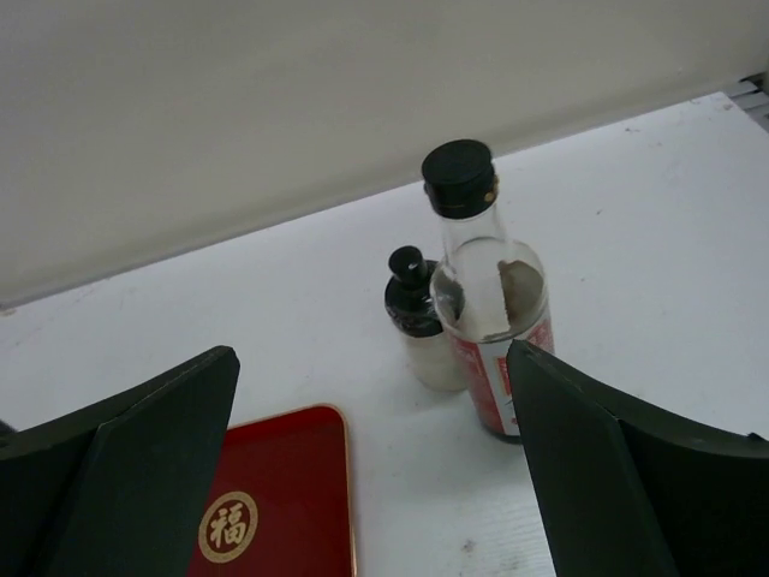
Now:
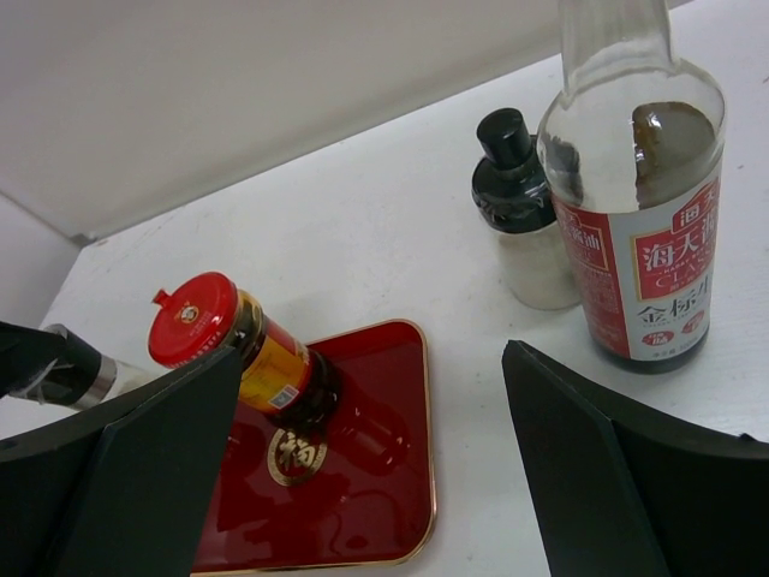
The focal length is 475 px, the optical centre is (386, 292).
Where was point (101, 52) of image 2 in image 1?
[34, 139]
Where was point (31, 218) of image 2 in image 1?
out of view
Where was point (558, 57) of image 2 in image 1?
hidden
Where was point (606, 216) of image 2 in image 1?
[476, 345]
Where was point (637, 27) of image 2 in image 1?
[486, 239]
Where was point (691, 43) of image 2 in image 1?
[549, 176]
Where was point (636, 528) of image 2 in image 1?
on the gripper
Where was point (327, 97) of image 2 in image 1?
[255, 190]
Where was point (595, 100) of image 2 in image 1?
[465, 271]
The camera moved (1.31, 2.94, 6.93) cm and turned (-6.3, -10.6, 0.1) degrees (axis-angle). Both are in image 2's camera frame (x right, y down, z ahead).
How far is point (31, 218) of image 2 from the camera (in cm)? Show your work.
In image 1: out of view, so can't triangulate
Depth ~ 79.3 cm
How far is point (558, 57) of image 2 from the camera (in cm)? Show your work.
In image 1: hidden, so can't triangulate
Depth ~ 48.7 cm
